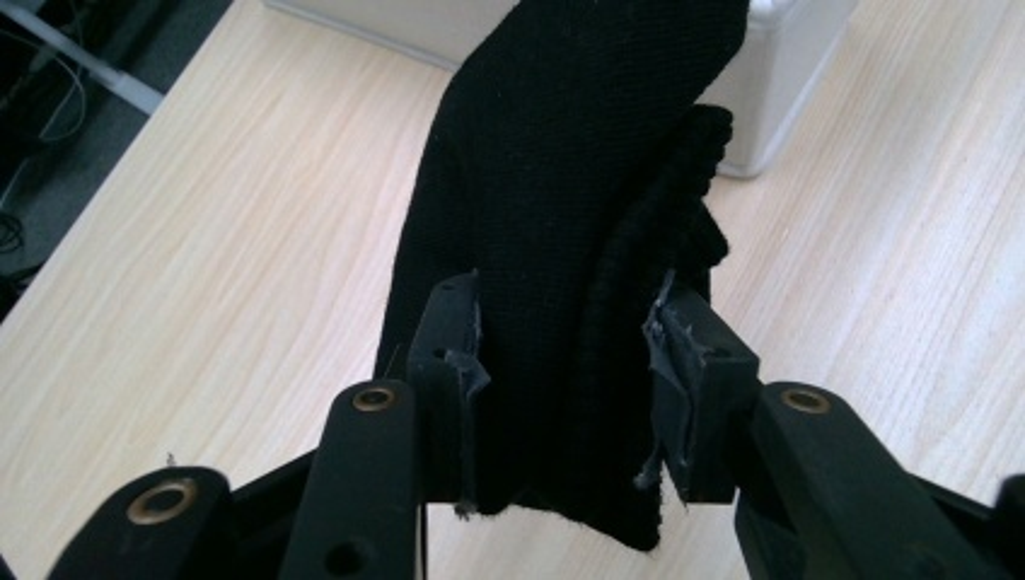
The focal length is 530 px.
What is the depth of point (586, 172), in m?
0.09
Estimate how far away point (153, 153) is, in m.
0.40
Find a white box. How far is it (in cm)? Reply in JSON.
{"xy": [436, 30], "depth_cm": 29.6}
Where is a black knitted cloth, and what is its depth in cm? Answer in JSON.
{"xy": [574, 151], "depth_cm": 8.5}
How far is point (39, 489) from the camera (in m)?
0.33
